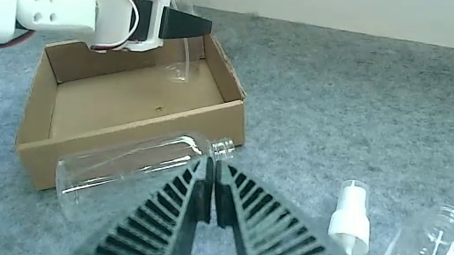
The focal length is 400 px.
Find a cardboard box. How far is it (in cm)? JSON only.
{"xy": [91, 101], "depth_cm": 35.7}
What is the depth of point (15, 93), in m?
0.379
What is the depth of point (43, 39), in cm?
47.7
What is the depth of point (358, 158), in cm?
28.8
